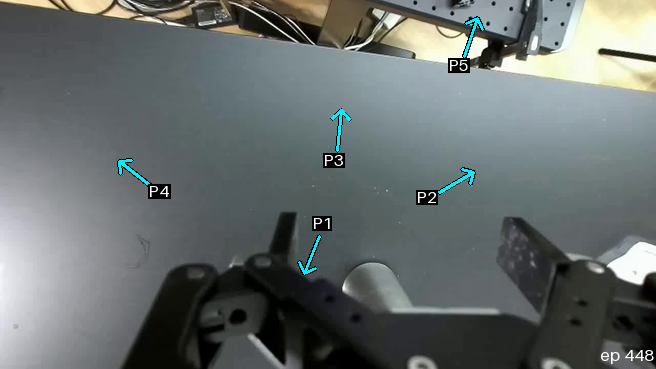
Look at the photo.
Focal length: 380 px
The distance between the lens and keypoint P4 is 566 mm.
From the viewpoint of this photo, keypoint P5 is 683 mm away.
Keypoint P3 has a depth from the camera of 586 mm.
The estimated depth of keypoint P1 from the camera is 632 mm.
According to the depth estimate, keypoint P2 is 628 mm from the camera.
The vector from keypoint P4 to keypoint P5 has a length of 654 mm.
